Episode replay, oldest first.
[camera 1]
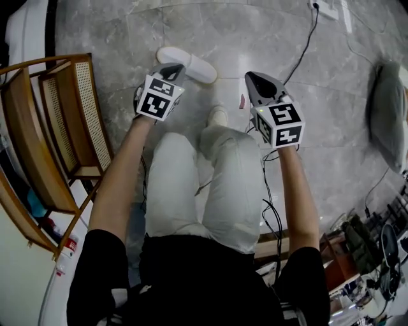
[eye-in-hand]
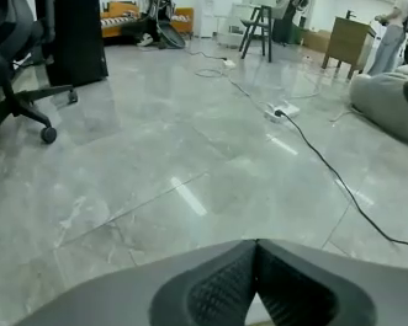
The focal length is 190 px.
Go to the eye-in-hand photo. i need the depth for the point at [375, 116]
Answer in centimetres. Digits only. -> 87.9
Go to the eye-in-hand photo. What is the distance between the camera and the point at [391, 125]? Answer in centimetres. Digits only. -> 78.7
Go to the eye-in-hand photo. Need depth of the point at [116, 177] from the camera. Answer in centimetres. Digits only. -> 60.0
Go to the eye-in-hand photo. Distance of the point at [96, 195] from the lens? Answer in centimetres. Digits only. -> 54.8
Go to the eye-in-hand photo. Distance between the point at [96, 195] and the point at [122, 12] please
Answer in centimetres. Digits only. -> 321.0
